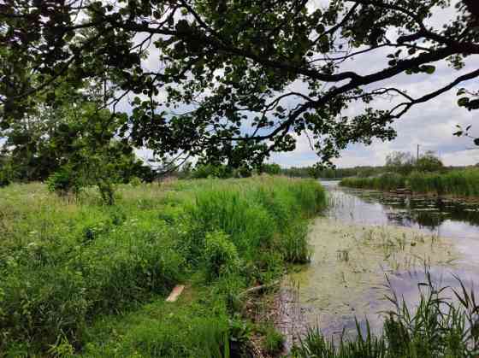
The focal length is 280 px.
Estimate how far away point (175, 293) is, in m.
3.932
